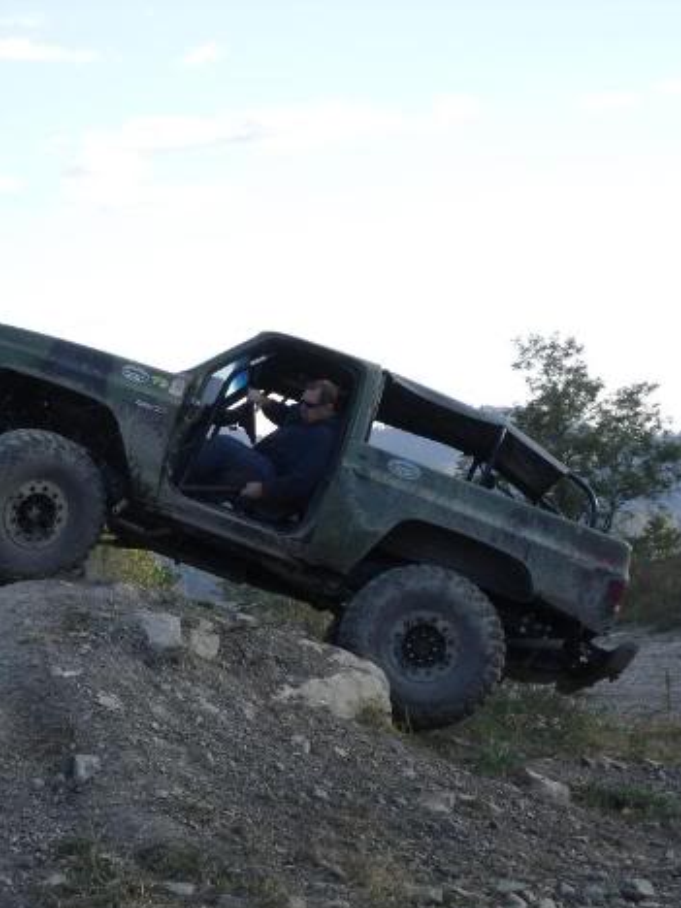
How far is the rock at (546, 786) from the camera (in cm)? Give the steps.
Edge pixels: (523, 777), (571, 798)
Actual size ≈ 25.3 cm
Apparent size = √((571 - 523)² + (798 - 777)²) = 52 px
Focal length ≈ 2330 px
Depth = focal length × actual size / apparent size = 2330 × 25.3 / 52 = 1133.6 cm
